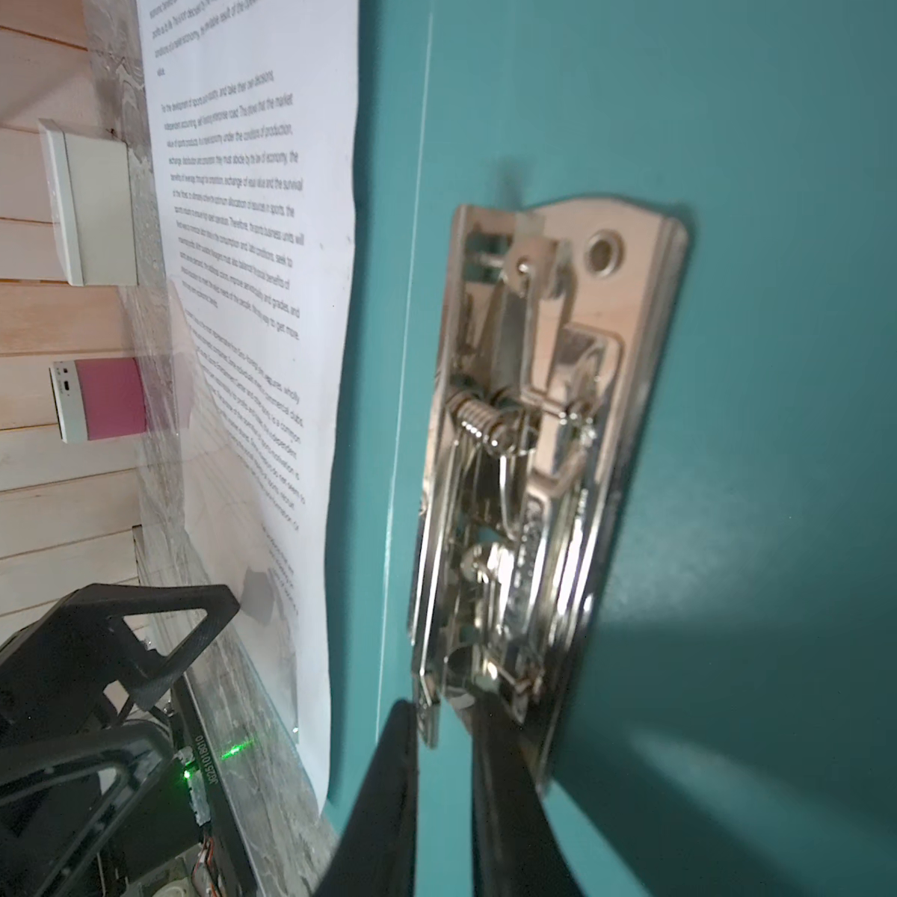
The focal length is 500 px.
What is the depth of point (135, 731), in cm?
16.5
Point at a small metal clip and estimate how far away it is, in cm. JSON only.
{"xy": [559, 294], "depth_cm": 7.3}
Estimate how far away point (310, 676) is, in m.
0.18
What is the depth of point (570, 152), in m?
0.07
